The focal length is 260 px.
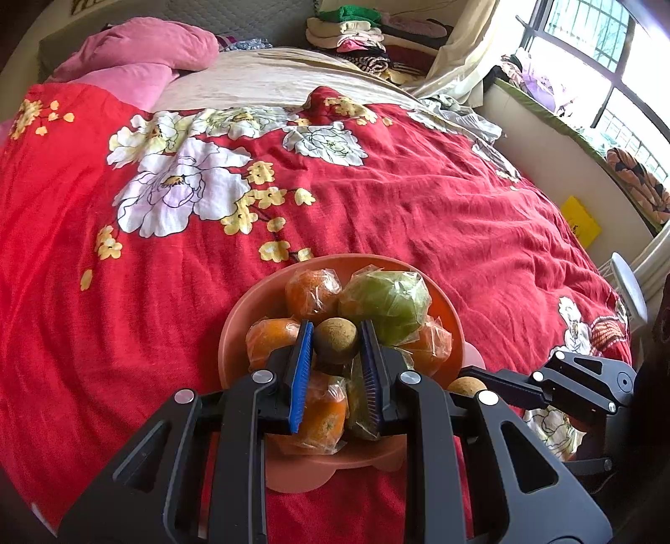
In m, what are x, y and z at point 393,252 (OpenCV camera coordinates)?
(0.049, -0.012, 0.210)

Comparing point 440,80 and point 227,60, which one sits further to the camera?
point 440,80

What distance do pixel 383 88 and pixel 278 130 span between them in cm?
58.3

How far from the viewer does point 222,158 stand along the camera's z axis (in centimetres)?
24.3

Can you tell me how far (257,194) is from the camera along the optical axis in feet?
0.708

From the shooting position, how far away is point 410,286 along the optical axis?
133 millimetres

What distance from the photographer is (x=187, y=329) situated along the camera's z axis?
0.455ft

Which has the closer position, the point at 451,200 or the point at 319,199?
the point at 319,199

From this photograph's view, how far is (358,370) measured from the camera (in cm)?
12.6

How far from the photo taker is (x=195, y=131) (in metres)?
0.274

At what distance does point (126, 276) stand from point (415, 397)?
0.628 feet

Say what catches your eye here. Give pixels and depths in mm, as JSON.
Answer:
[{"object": "round brown fruit", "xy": [336, 340], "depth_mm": 113}]

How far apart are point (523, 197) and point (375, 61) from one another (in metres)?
1.336

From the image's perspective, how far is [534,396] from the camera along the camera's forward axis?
0.313ft

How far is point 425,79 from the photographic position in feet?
3.925

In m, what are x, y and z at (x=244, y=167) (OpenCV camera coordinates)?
(-0.092, -0.103, 0.240)

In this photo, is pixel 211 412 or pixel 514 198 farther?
pixel 514 198

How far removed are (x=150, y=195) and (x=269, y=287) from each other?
6.29 inches
